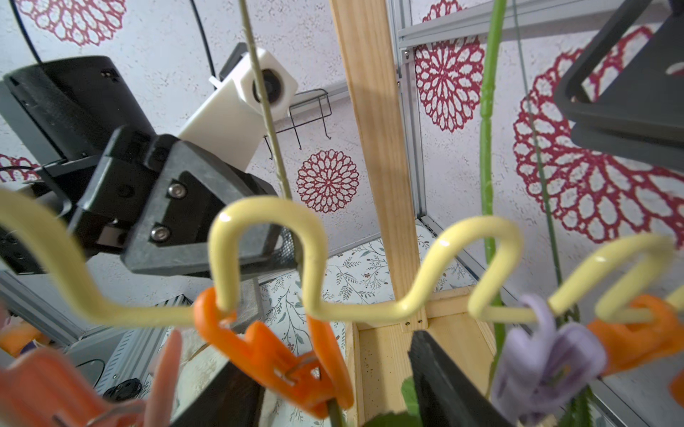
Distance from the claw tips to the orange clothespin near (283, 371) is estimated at one inch.
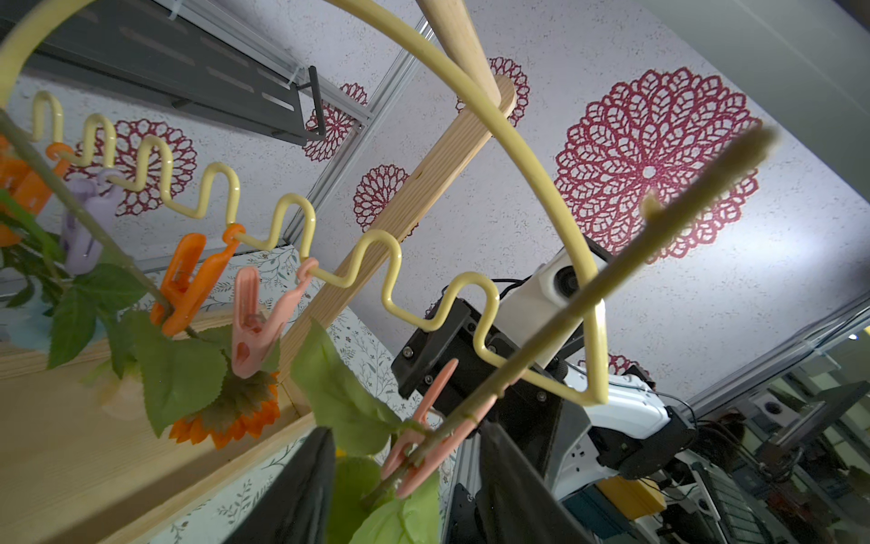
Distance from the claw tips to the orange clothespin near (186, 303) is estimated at five inches.
